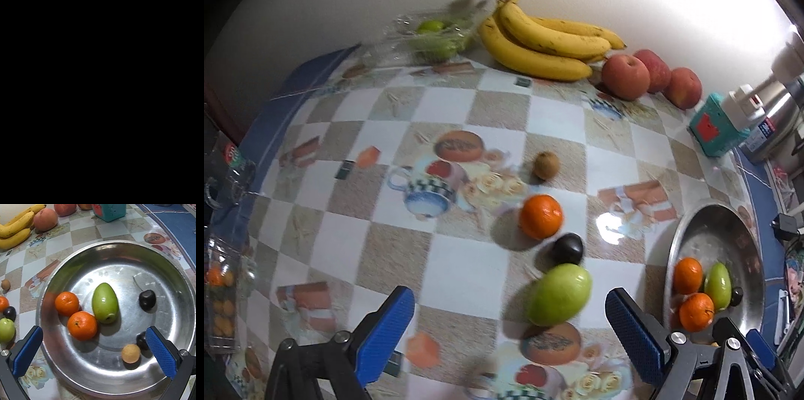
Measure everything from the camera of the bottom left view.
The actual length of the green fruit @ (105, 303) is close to 2.2 inches.
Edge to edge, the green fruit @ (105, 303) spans 1.4 inches.
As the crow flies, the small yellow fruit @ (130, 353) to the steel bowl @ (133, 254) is 6.1 inches.
